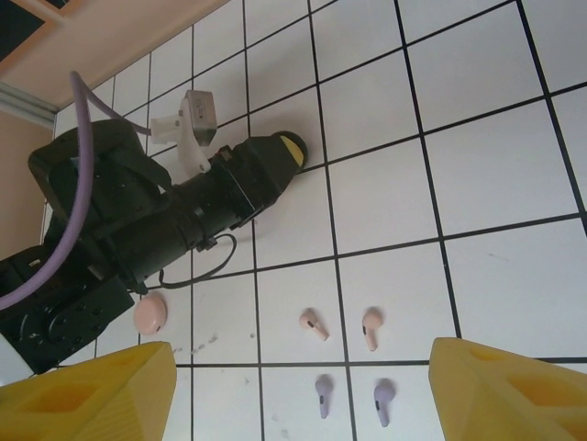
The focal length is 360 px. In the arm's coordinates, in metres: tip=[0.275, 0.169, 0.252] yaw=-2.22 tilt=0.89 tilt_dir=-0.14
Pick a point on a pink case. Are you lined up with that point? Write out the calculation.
Pink case: at (151, 313)
Going straight down, the gripper lands at: (457, 336)
Gap right in the image ≈ -0.355 m
Gap up in the image ≈ 0.029 m
Image right, in the arm's axes = (cos(yaw), sin(yaw)) = (cos(-2.22), sin(-2.22)) = (-0.605, -0.797)
Image up, in the arm's axes = (-sin(yaw), cos(yaw)) = (0.797, -0.605)
Move = gap right * image right + gap up * image up = -0.355 * (-0.605, -0.797) + 0.029 * (0.797, -0.605) = (0.238, 0.265) m
New position = tip + move = (0.275, 0.169) + (0.238, 0.265) = (0.513, 0.434) m
Length of the move = sqrt(0.238^2 + 0.265^2) = 0.356 m
Lined up (within 0.02 m)? 0.356 >= 0.02, so no
